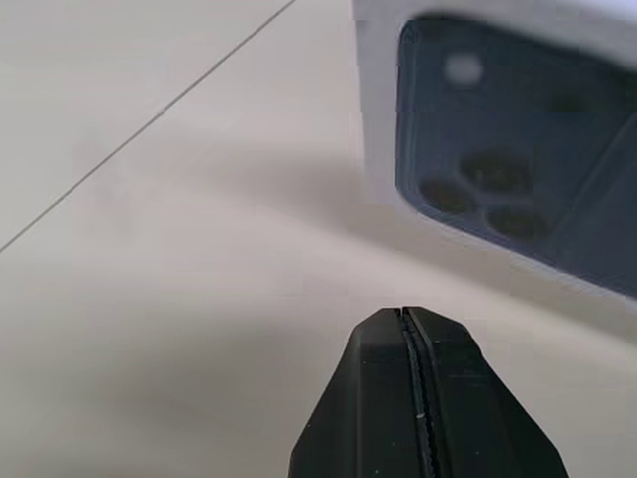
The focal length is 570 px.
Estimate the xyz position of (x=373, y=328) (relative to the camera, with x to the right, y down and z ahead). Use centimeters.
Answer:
(0.8, 1.3, 8.3)

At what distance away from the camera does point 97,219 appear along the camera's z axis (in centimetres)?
22.1

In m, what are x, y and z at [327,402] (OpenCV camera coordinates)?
(0.001, 0.021, 0.073)

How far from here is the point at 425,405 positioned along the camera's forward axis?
67 millimetres

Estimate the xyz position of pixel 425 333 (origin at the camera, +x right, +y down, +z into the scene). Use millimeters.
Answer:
(15, 13, 79)

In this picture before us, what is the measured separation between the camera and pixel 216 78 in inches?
10.76

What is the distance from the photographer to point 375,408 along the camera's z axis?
6.6cm

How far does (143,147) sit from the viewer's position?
0.246 m

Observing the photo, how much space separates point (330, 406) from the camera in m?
0.072

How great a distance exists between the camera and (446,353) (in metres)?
0.074

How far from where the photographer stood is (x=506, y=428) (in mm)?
63

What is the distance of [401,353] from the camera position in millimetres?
75
